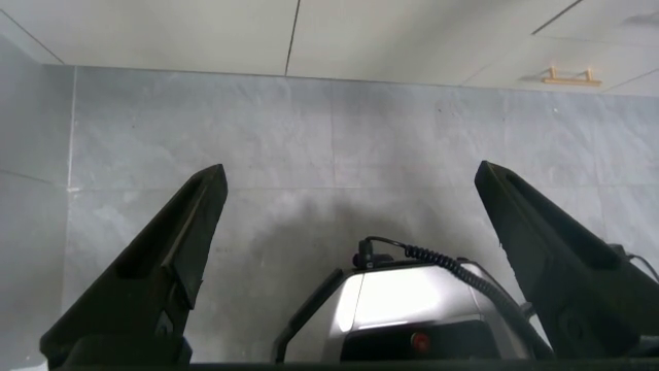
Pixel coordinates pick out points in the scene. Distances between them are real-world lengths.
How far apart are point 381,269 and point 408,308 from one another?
3.27 inches

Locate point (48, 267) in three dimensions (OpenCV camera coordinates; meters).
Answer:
(-0.509, 0.146, 0.604)

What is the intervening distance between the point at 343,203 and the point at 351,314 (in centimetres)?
27.3

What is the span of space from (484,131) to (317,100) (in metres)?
0.439

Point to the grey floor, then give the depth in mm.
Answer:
(330, 134), 759 mm

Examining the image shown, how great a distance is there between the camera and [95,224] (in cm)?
66.6

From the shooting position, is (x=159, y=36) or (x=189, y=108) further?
(x=189, y=108)

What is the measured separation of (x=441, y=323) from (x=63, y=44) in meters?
0.729

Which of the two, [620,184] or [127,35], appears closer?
[127,35]

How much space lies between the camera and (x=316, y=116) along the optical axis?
2.474ft

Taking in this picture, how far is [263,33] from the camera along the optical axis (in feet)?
1.581

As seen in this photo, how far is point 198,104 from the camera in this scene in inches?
27.71

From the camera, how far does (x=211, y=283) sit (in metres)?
0.705

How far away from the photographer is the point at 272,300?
72.9 centimetres

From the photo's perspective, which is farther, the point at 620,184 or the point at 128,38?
the point at 620,184

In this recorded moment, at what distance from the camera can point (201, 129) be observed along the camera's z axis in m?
0.705

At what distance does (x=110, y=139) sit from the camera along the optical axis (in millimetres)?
668

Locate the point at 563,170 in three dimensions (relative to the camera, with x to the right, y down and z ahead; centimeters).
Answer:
(64.6, -4.6, 91.3)
